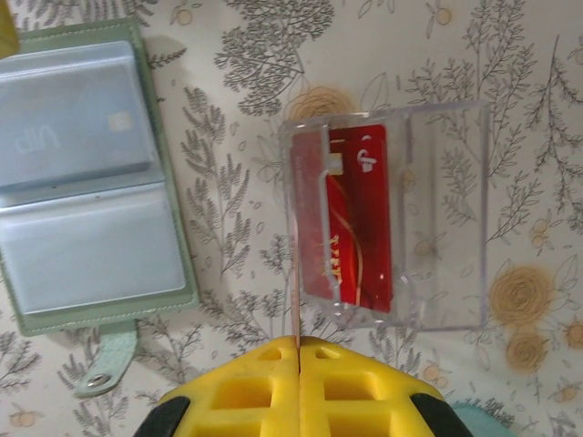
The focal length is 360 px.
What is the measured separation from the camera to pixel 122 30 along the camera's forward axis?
0.596 feet

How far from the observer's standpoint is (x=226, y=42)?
188 mm

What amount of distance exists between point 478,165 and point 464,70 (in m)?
0.056

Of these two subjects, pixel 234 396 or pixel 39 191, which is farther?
pixel 39 191

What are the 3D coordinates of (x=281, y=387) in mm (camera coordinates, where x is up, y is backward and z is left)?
(-31, -65, 2)

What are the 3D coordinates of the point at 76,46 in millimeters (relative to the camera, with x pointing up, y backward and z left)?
(87, -179, 111)

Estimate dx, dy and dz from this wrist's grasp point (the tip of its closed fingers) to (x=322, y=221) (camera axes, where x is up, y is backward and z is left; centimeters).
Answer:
(3.4, -9.5, -1.4)

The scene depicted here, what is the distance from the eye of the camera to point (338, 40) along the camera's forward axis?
0.633 ft

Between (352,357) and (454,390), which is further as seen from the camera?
(454,390)

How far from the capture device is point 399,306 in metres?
0.183

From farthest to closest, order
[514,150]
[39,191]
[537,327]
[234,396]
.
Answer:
[537,327]
[514,150]
[39,191]
[234,396]

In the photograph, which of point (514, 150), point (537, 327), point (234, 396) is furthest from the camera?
point (537, 327)

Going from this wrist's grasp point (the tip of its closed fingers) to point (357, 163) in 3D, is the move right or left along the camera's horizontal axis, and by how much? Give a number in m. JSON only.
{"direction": "right", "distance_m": 0.029}

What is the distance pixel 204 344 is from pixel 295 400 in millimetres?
177

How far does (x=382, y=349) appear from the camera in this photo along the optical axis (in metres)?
0.232

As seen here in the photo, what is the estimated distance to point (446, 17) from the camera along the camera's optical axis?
195mm

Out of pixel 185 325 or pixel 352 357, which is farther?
pixel 185 325

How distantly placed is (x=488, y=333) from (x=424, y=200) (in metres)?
0.105

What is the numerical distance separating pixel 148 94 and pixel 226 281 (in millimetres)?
113

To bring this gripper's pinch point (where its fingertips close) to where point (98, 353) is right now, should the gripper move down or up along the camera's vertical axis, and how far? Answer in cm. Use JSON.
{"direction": "down", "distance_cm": 4.7}

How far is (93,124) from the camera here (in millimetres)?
178

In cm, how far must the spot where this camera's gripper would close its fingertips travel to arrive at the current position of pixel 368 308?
9.8

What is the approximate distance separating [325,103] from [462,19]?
0.292 ft

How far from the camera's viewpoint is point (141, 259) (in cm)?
20.0

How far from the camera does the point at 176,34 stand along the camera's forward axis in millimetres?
186

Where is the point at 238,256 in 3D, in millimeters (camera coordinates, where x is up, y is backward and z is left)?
(-23, -212, 33)

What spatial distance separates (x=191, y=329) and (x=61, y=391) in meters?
0.091
